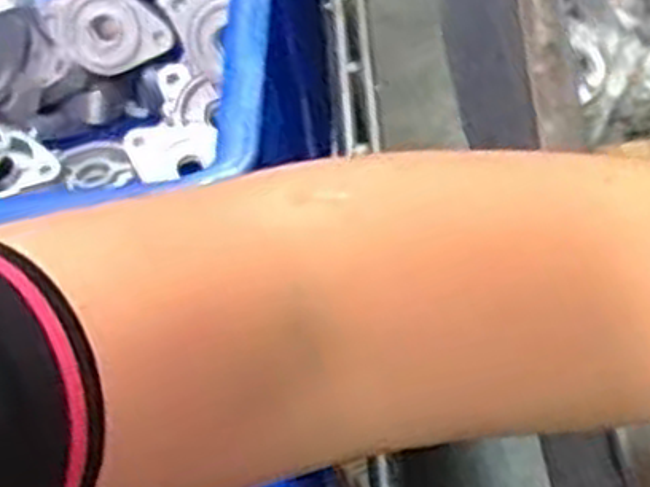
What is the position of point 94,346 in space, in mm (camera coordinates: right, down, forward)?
(-51, 23, 255)

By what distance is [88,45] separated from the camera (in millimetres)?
860

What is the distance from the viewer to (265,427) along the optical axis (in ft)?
0.918

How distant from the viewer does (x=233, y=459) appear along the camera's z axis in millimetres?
284

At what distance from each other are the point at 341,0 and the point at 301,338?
25.6 cm

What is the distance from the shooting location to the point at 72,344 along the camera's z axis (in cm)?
25.6

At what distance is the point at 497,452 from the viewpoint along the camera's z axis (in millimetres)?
1294

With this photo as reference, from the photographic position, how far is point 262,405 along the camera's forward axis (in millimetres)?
276

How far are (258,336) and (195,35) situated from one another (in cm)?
59.9

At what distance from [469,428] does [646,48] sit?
16.23 inches

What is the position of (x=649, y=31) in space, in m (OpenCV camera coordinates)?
(0.185, -0.121, 0.667)

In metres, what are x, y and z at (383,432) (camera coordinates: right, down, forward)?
(0.015, 0.049, 0.300)

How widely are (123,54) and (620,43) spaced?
37.5cm

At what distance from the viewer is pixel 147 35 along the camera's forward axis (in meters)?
0.860

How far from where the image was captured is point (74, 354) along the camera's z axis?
25.6 cm

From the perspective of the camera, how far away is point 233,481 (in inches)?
11.58
